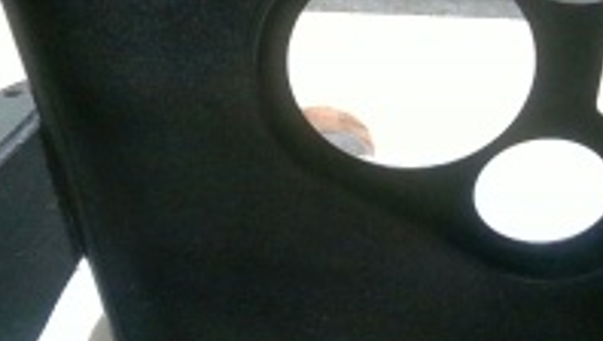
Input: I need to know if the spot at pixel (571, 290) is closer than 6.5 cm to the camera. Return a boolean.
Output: False
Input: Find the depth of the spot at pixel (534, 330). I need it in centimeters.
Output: Approximately 8.9 cm
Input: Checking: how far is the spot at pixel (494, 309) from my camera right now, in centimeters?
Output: Approximately 8.8 cm
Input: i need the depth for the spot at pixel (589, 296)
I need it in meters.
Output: Approximately 0.085 m
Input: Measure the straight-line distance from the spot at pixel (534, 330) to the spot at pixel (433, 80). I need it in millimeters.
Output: Approximately 205 mm
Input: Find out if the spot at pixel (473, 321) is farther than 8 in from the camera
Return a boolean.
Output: False
